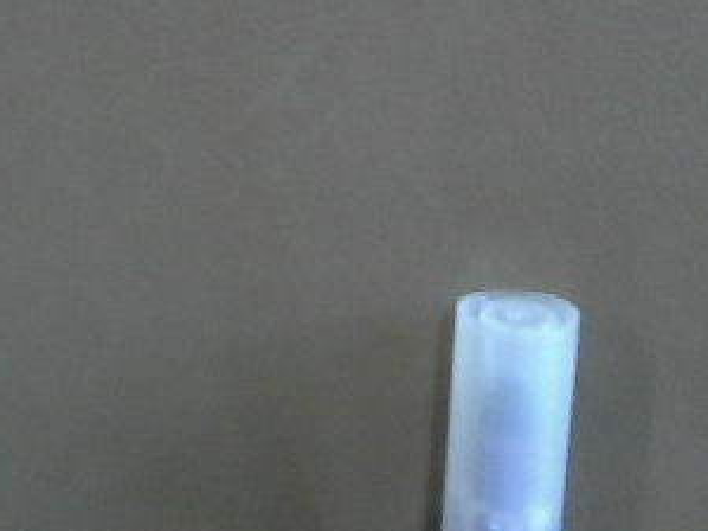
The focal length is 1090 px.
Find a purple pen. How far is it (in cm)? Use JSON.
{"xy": [510, 494], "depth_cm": 13.7}
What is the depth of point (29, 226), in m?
0.14
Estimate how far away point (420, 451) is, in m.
0.15
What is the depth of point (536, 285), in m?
0.15
